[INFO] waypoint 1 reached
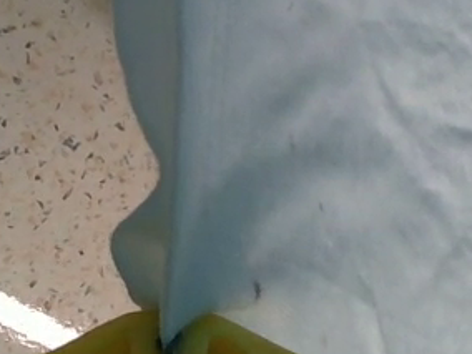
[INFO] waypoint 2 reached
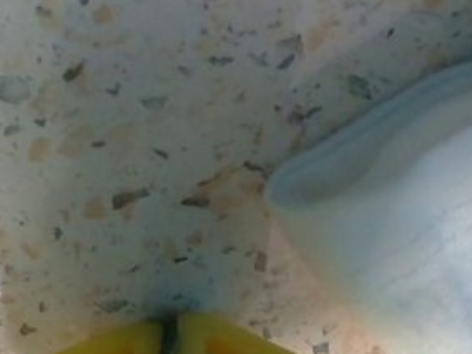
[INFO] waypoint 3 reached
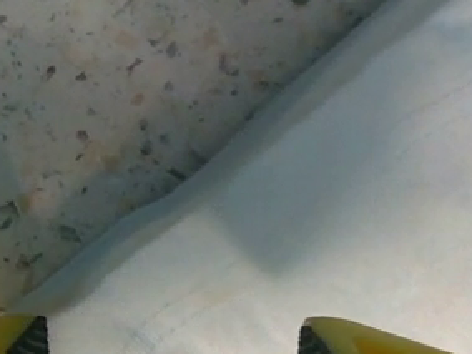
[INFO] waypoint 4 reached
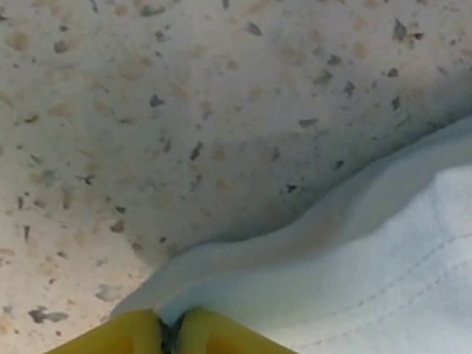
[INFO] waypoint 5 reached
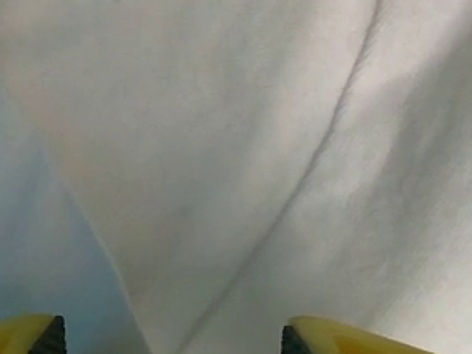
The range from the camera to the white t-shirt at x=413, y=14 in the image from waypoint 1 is 262 mm.
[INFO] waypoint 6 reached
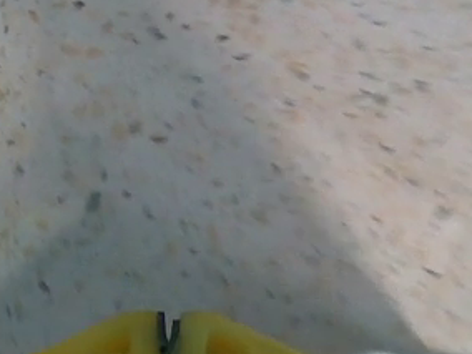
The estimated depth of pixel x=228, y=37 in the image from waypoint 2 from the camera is 72 mm.
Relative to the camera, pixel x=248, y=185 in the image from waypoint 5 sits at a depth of 120 mm.
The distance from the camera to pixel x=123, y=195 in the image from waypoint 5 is 119 mm.
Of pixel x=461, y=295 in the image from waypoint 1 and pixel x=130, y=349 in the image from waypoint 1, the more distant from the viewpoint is pixel x=461, y=295 in the image from waypoint 1.
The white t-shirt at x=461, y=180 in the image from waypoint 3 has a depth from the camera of 125 mm.
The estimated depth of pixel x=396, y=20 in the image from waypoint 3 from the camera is 108 mm.
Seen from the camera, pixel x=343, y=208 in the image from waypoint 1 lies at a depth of 272 mm.
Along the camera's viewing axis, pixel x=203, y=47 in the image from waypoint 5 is 115 mm out.
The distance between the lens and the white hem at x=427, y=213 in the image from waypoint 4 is 121 mm.
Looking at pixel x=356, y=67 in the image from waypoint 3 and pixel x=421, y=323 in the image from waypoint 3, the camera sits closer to pixel x=356, y=67 in the image from waypoint 3.
